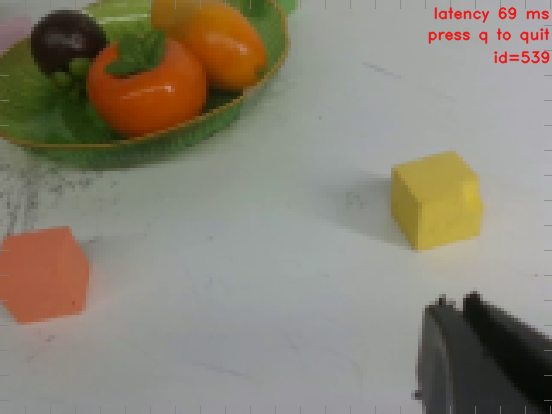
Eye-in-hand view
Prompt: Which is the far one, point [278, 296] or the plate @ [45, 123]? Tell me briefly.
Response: The plate @ [45, 123] is the farther one.

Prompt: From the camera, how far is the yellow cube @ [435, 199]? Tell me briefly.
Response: 26.0 cm, roughly.

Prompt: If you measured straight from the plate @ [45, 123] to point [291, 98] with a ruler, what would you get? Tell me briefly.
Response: I'd say 19.5 cm.

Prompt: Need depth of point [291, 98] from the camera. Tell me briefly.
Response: It's about 40.9 cm away.

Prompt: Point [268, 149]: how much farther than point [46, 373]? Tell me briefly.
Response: Roughly 10.9 cm farther from the camera.

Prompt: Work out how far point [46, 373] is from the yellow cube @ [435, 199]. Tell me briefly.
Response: I get 21.0 cm.

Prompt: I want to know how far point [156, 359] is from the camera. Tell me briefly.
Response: Somewhere near 25.2 cm.

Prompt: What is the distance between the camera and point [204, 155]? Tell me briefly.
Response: Its depth is about 36.4 cm.

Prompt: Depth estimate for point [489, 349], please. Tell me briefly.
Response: I'd say 9.2 cm.

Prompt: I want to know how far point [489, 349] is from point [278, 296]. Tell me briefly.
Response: About 18.4 cm, straight-line.

